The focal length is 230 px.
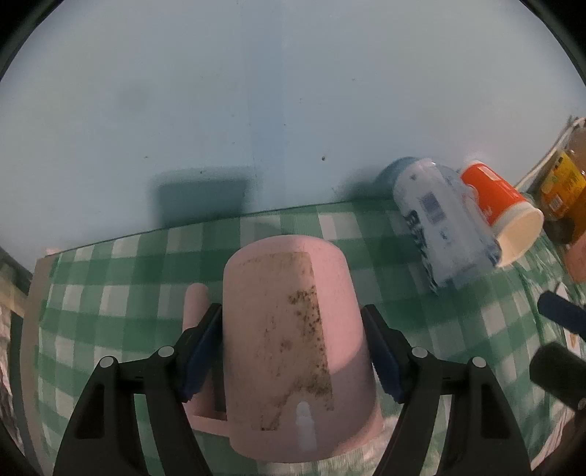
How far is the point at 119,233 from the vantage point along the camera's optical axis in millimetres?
191

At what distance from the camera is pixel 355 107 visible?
0.14 meters

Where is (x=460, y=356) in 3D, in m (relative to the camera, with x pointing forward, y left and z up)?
(0.128, -0.139, -0.091)

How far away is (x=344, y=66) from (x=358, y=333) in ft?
0.52

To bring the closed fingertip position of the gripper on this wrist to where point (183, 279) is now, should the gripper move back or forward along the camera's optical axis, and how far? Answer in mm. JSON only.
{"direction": "forward", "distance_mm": 35}

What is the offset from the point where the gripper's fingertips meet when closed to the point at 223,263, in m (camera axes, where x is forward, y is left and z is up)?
(0.044, 0.054, 0.020)

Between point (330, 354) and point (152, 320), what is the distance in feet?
0.47

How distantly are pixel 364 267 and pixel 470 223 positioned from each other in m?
0.09

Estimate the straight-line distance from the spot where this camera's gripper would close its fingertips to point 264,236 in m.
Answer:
0.08

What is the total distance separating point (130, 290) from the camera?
6.13 inches

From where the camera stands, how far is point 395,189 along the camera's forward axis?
18.6cm

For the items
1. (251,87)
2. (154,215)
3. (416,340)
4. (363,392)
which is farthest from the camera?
(154,215)

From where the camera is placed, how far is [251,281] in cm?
9.1

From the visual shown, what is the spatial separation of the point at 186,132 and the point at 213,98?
0.106 ft

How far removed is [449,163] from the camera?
19.5 centimetres

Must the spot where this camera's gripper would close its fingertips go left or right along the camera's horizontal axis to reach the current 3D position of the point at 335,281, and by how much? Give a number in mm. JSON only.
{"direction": "right", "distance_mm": 19}

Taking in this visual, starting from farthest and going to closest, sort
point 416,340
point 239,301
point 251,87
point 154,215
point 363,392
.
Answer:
point 154,215 → point 416,340 → point 251,87 → point 239,301 → point 363,392

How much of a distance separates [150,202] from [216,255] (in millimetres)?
82

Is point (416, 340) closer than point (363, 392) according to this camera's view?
No

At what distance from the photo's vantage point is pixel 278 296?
8.4 centimetres

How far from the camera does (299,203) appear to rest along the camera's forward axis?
0.700ft

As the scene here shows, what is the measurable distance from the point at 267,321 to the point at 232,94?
5.31 inches

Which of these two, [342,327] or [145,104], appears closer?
[342,327]

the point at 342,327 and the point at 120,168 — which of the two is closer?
the point at 342,327

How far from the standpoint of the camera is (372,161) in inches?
7.30

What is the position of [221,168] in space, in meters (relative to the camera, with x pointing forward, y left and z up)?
(0.166, 0.055, 0.061)

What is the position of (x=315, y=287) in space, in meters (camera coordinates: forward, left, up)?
(0.087, -0.009, -0.017)
